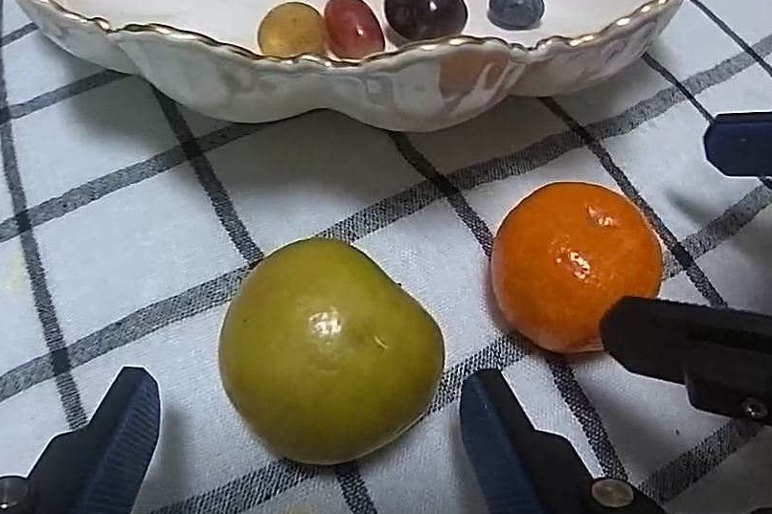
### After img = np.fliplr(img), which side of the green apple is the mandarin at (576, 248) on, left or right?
Left.

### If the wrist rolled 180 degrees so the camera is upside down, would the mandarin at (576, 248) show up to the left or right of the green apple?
Left.

